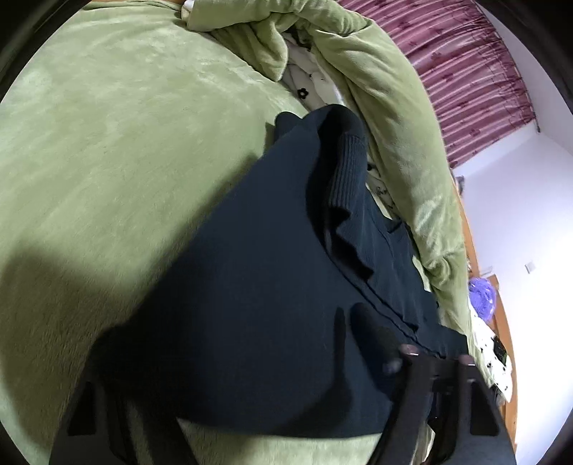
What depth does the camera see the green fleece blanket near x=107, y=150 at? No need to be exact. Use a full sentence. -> The distance between the lens and the green fleece blanket near x=107, y=150 is 4 inches.
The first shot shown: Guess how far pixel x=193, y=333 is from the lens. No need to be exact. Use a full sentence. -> Pixel x=193, y=333 lies at roughly 3 inches from the camera.
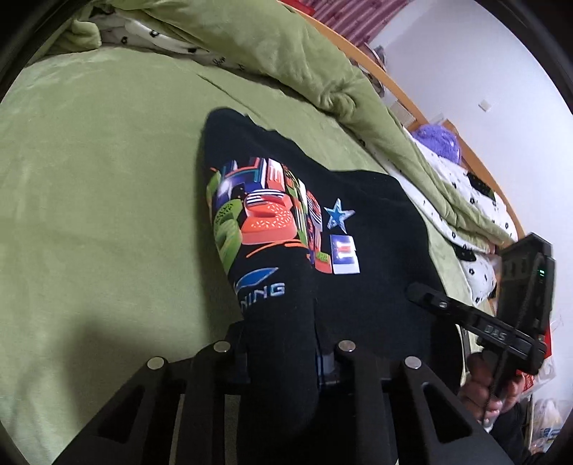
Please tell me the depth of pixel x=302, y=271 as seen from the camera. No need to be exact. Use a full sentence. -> The range from the camera to pixel x=302, y=271 is 4 inches.
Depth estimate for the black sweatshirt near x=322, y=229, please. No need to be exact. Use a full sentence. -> From where the picture was taken, the black sweatshirt near x=322, y=229 is about 7 inches away.
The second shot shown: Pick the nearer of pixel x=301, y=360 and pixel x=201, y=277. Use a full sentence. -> Of pixel x=201, y=277 and pixel x=301, y=360, the one nearer the lens is pixel x=301, y=360.
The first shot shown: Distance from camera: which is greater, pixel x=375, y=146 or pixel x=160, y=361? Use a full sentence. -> Of the pair pixel x=375, y=146 and pixel x=160, y=361, the one farther out is pixel x=375, y=146.
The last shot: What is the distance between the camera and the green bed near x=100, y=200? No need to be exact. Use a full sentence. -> From the lens, the green bed near x=100, y=200 is about 5 inches away.
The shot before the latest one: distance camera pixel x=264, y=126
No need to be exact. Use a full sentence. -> Measured from the camera, pixel x=264, y=126 is 9 inches away.
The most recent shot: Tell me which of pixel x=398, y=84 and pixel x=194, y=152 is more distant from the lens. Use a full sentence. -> Of pixel x=398, y=84 and pixel x=194, y=152, the one with the larger depth is pixel x=398, y=84.
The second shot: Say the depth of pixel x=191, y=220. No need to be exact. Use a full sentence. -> The picture puts pixel x=191, y=220 at a depth of 7 inches.
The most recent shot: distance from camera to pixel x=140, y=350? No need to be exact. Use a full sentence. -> Measured from the camera, pixel x=140, y=350 is 4 inches away.
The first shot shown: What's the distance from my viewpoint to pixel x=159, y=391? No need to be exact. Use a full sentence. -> Relative to the camera, pixel x=159, y=391 sits at a depth of 2 inches.
